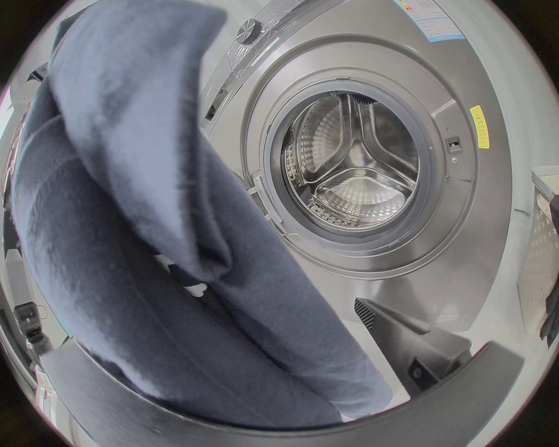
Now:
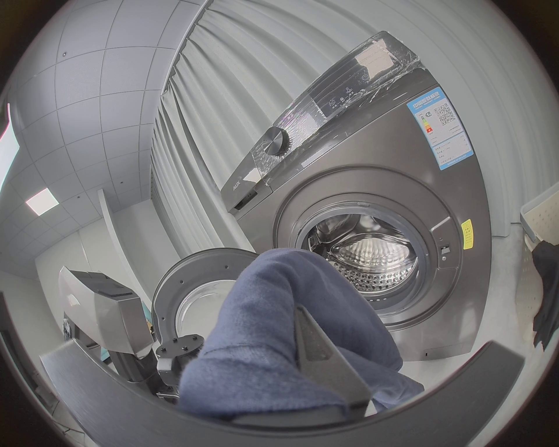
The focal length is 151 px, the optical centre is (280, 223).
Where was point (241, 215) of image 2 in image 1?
[212, 125]
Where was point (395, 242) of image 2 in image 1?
[391, 186]
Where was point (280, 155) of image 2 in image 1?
[252, 42]
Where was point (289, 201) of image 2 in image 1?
[260, 93]
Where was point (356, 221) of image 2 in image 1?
[347, 155]
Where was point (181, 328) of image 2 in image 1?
hidden
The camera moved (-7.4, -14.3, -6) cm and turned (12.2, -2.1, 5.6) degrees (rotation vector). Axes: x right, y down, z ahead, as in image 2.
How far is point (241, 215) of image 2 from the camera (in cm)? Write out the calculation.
Same point in image 1: (212, 125)
Lens distortion: too large to triangulate
Estimated depth ~ 46.9 cm
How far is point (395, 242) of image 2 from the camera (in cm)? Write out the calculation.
Same point in image 1: (391, 186)
Lens distortion: too large to triangulate
Estimated depth ~ 48.9 cm
